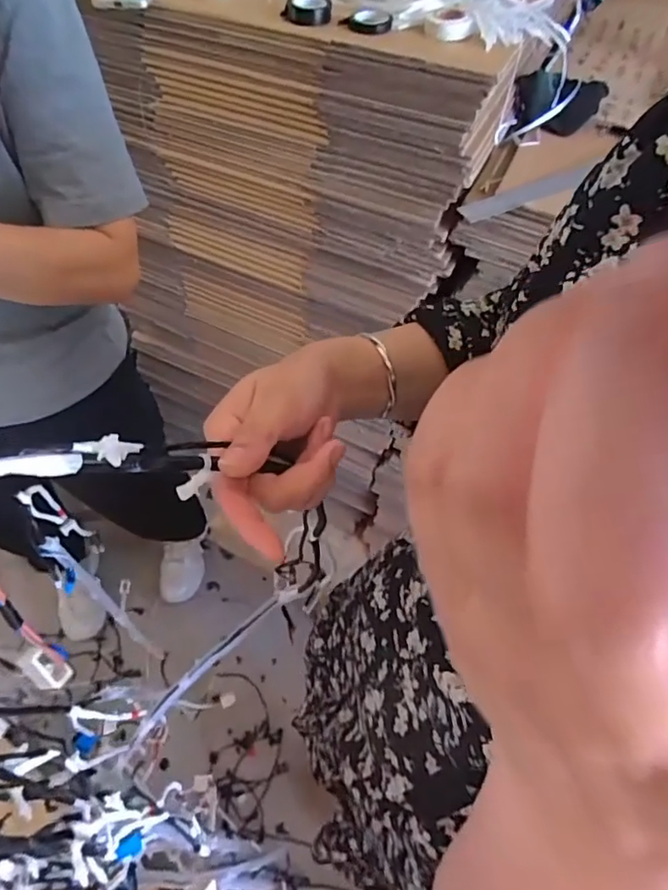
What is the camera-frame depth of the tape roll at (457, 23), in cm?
65.8
